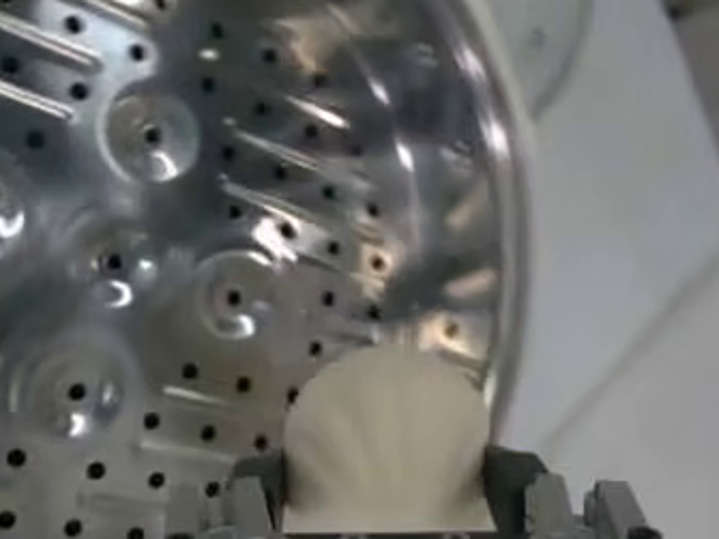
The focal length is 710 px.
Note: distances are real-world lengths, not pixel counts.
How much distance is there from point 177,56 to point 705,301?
54.7 cm

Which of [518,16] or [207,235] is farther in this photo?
[518,16]

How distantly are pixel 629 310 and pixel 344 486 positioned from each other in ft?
1.608

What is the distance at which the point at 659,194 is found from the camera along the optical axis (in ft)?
2.135

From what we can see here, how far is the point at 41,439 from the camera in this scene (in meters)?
0.260

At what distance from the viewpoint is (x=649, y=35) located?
64.6cm

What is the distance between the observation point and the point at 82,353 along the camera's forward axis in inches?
10.54

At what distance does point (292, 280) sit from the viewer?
0.309 m

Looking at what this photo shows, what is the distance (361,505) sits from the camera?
0.670 feet

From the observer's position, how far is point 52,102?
0.264m

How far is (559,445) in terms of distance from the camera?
0.580 metres

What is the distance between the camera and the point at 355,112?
12.80 inches

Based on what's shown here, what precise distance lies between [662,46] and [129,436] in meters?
0.593

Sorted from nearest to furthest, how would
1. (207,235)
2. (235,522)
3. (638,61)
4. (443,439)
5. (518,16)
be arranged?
(235,522), (443,439), (207,235), (518,16), (638,61)

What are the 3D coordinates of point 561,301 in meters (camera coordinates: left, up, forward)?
(-0.168, -0.027, 0.590)

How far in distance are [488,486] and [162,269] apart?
152mm

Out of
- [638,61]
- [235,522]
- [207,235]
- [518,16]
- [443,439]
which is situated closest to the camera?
[235,522]

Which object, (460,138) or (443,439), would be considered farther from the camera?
(460,138)

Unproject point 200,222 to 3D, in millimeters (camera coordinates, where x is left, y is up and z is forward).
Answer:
(65, 19, 292)

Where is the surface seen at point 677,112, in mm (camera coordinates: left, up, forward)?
(-295, 145, 664)

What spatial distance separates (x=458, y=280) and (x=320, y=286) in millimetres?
60

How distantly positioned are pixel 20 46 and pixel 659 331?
1.878ft

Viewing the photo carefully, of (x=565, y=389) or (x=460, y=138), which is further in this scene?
(x=565, y=389)
